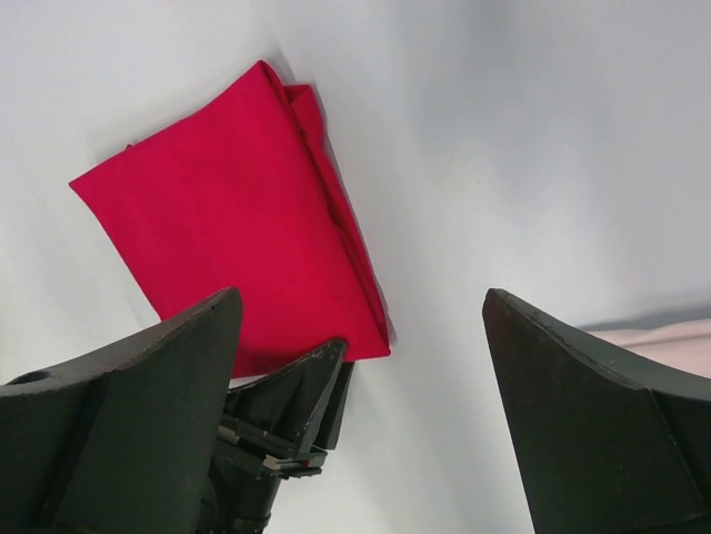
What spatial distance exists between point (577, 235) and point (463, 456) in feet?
0.63

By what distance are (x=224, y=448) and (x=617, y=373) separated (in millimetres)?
265

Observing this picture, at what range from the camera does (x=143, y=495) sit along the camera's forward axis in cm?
8.8

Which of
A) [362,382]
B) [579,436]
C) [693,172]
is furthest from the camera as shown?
[362,382]

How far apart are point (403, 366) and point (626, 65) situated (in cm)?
24.5

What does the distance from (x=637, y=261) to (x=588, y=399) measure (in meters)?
0.22

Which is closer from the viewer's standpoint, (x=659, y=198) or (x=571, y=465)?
(x=571, y=465)

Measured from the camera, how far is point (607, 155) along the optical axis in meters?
0.26

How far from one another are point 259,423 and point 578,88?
0.972 ft

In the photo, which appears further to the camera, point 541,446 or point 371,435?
point 371,435

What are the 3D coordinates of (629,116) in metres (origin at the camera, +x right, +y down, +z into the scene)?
(0.157, -0.087, 0.250)

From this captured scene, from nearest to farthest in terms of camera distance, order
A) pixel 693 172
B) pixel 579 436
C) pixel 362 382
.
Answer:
pixel 579 436 → pixel 693 172 → pixel 362 382

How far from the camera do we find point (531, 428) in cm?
11.6

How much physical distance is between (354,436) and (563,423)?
301 millimetres

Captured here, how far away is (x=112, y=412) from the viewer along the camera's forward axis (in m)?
0.08

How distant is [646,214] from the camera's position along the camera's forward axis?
0.26 metres

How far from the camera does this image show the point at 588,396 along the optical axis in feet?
0.30

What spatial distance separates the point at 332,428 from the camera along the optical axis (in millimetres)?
316

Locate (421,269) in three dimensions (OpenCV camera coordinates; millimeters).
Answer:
(45, 3, 317)

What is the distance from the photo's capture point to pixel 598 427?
0.09 metres

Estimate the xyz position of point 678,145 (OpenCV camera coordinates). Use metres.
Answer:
(0.182, -0.068, 0.244)

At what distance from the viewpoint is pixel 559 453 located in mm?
102

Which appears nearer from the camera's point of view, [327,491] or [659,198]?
[659,198]
